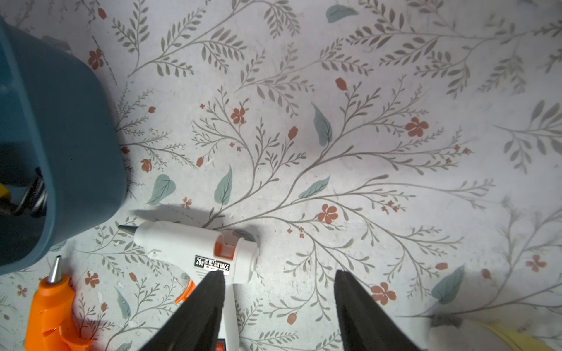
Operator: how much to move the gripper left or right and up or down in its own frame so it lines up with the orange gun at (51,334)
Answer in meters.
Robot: 0.220 m left, 0.128 m down.
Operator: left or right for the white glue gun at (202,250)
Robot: Left.
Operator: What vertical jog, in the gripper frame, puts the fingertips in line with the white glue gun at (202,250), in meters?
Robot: 0.035 m down.
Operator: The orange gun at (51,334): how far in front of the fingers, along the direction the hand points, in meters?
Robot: Around 0.040 m.
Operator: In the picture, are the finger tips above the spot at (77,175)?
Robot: No.
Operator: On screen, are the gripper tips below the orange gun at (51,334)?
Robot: No.
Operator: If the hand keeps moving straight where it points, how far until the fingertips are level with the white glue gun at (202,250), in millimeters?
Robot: Around 51 mm.
